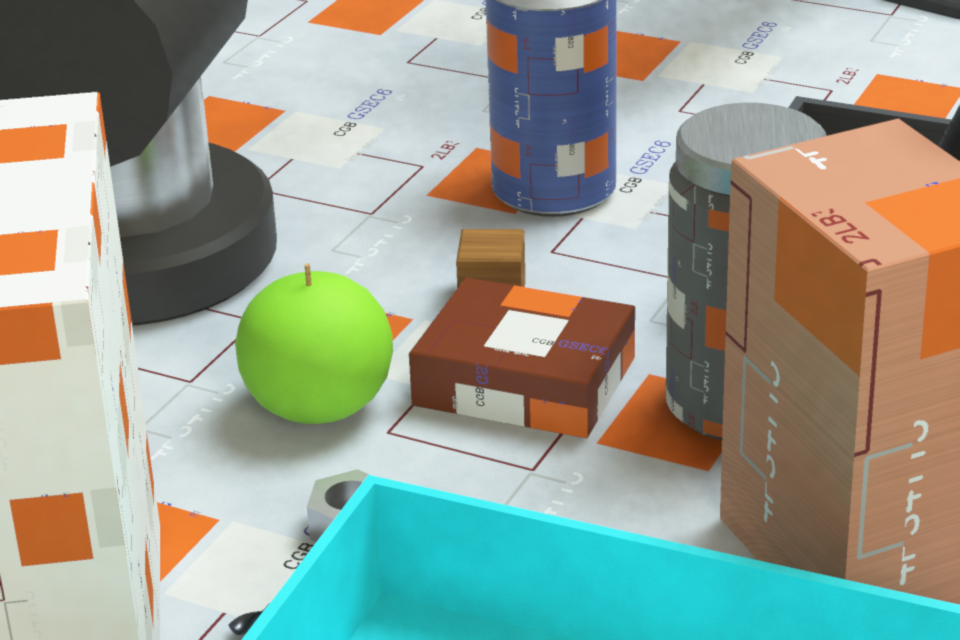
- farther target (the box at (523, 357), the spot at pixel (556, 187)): The spot at pixel (556, 187)
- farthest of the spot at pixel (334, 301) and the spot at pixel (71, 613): The spot at pixel (334, 301)
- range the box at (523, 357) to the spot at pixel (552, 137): 17.9cm
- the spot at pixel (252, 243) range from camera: 104.2cm
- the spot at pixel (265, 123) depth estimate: 120.9cm
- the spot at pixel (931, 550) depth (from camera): 80.0cm
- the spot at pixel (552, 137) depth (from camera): 107.6cm
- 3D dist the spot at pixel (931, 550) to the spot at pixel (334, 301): 27.8cm
